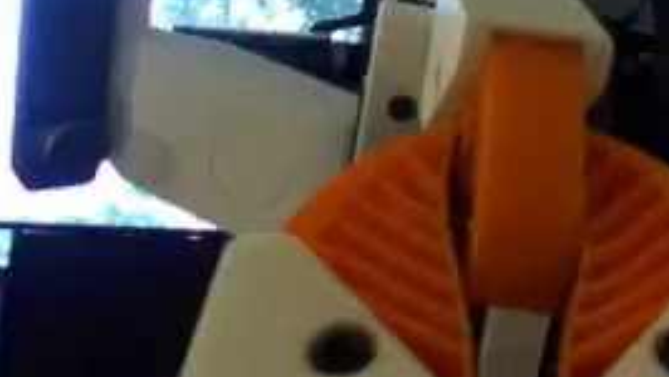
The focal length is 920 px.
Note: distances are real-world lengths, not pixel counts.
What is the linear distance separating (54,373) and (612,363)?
1.548 meters

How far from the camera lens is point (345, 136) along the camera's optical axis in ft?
0.987

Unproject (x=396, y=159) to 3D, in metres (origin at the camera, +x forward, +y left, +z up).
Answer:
(0.148, -0.010, 0.005)

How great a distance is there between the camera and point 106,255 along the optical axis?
1604 mm

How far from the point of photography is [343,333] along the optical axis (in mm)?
116

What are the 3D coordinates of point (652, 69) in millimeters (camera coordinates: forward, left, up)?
(387, -140, 52)

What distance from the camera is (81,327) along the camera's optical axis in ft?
5.183

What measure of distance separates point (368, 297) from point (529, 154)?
1.29 inches

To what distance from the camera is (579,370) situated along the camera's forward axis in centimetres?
11.2

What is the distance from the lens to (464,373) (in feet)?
0.360

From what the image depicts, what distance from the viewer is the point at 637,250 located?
12.6 centimetres

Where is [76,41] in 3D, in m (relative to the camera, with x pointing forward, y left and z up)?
(0.315, 0.083, 0.049)

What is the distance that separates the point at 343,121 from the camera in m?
0.301

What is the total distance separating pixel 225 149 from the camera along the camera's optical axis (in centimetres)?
31.3
